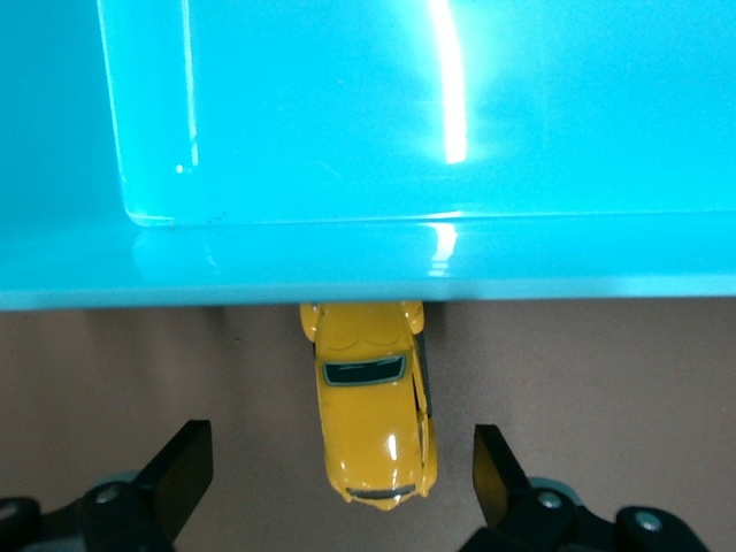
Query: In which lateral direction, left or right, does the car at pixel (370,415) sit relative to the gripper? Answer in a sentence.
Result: To reach the car at pixel (370,415), the hand has to go right.
